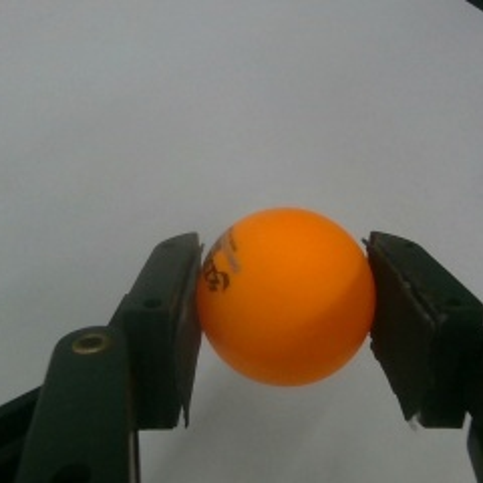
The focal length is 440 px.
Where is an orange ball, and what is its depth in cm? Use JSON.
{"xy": [284, 284], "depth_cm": 7.2}
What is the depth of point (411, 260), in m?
0.084
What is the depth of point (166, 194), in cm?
19.3
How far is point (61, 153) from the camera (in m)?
0.191
